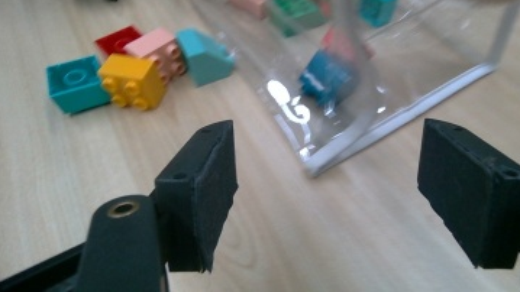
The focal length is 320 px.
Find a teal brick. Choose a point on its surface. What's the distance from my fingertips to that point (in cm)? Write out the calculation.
Where the fingertips would meet: at (325, 137), depth ≈ 11.2 cm
Teal brick: at (78, 94), depth ≈ 21.0 cm
Forward = object depth - fingertip depth = 21.0 - 11.2 = 9.8 cm
Right of the fingertips ≈ -15.8 cm
Down from the fingertips ≈ -2.3 cm
Distance = sqrt(forward^2 + right^2 + down^2) = sqrt(9.8^2 + (-15.8)^2 + (-2.3)^2) = 18.7 cm
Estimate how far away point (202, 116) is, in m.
0.228
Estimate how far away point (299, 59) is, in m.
0.271
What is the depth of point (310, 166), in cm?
19.9
